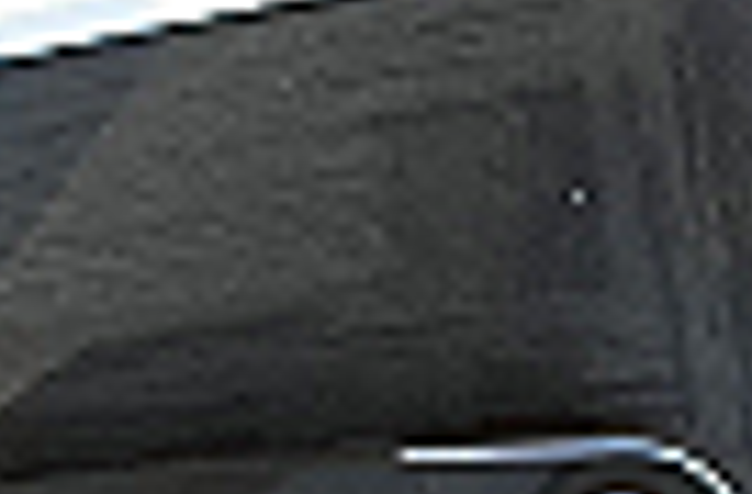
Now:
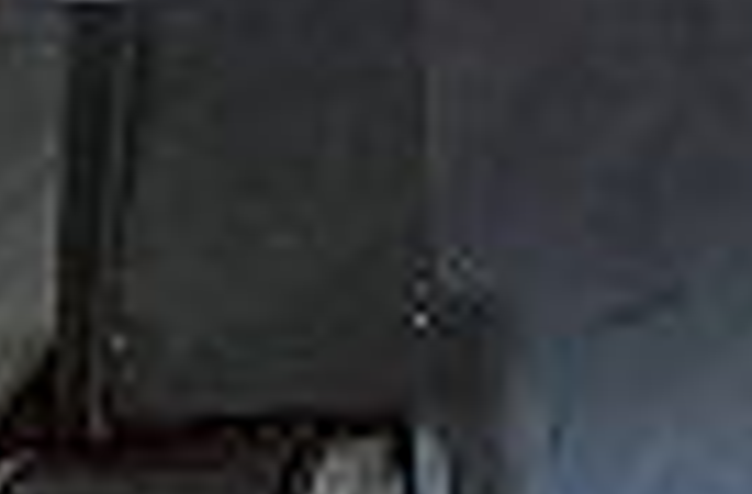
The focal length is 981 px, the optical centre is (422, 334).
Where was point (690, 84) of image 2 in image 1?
out of view
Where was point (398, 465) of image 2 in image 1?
out of view
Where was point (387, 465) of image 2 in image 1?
out of view
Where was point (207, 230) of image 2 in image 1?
out of view
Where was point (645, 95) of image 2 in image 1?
out of view
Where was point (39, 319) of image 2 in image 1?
out of view
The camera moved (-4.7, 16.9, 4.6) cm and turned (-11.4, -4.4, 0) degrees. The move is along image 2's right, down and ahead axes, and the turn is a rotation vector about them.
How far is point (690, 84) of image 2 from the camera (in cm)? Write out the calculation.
Match in image 1: out of view, so can't triangulate
Depth by eye ≈ 40.3 cm
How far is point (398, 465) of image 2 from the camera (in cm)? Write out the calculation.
Match in image 1: out of view, so can't triangulate
Depth by eye ≈ 37.2 cm
